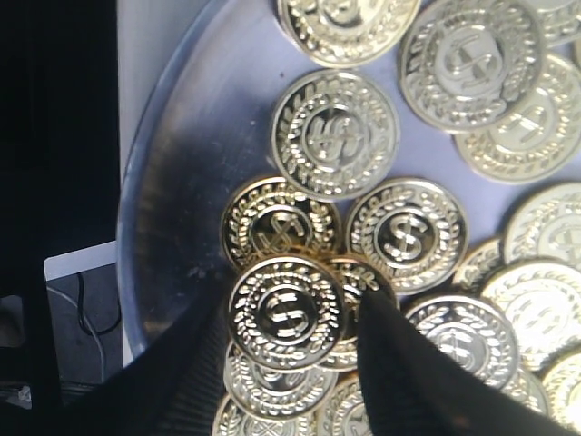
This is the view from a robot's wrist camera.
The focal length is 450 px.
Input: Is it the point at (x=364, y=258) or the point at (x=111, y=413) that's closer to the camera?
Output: the point at (x=111, y=413)
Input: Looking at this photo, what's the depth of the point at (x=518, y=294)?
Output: 12.4 centimeters
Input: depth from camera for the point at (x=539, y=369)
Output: 12.9 centimeters
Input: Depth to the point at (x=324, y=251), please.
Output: 12.6 centimeters
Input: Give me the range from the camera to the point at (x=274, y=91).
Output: 11.4 centimeters
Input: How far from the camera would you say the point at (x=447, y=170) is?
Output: 12.0 centimeters
